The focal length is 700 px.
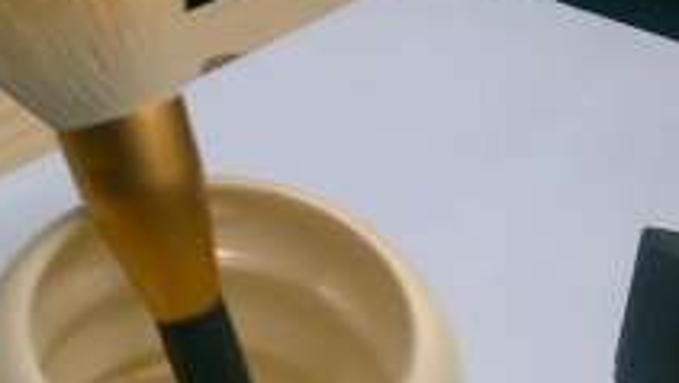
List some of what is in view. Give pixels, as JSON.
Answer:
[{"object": "brush", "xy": [69, 1]}]

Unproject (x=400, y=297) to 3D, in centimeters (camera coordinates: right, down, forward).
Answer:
(1.3, 2.3, 15.4)

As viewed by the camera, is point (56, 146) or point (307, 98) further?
point (307, 98)

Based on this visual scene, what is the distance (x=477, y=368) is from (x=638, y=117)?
0.805 feet

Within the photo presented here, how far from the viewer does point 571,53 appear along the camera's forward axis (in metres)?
0.511

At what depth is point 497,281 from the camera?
1.028 ft

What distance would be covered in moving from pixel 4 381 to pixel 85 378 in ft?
0.211

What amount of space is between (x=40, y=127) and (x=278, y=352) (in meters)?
0.250

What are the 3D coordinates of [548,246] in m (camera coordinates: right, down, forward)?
(0.095, 0.026, 0.340)

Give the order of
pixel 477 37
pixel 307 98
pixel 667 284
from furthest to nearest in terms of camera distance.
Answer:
pixel 477 37 → pixel 307 98 → pixel 667 284

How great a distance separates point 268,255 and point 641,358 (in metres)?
0.108

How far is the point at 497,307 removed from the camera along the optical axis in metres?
0.301

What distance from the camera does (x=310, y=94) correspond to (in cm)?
41.1

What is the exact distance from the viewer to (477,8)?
0.548 m

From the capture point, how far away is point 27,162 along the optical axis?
352 millimetres

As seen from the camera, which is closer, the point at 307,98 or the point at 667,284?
the point at 667,284

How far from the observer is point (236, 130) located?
14.57 inches

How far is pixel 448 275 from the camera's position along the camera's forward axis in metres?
0.311
